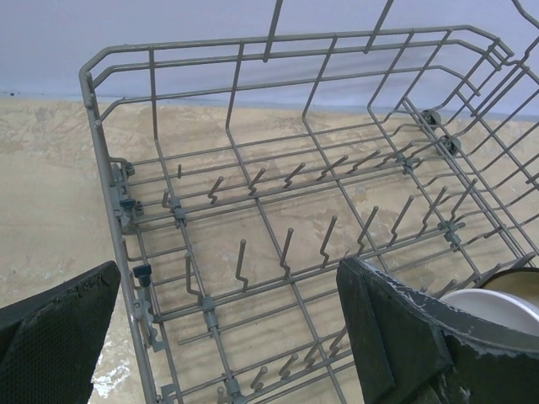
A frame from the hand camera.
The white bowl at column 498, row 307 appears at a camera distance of 0.287 meters.
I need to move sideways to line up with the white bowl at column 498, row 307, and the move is 0.205 meters right.
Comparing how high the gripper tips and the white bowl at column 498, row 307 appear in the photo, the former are higher.
